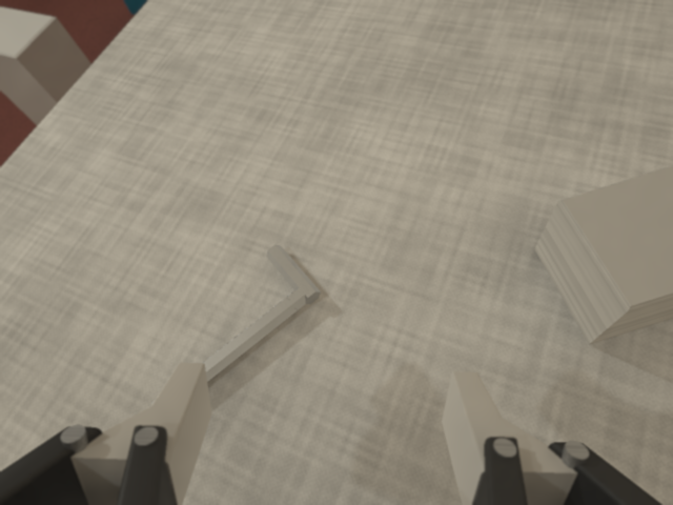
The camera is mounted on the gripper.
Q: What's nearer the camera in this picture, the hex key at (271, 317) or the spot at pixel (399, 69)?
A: hex key at (271, 317)
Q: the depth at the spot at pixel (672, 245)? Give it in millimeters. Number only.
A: 153
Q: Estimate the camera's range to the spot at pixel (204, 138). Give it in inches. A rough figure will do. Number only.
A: 10
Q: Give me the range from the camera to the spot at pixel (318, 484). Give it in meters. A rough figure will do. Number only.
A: 0.17
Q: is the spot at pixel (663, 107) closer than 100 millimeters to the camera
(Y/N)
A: N
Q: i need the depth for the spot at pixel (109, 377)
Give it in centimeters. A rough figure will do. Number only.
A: 21
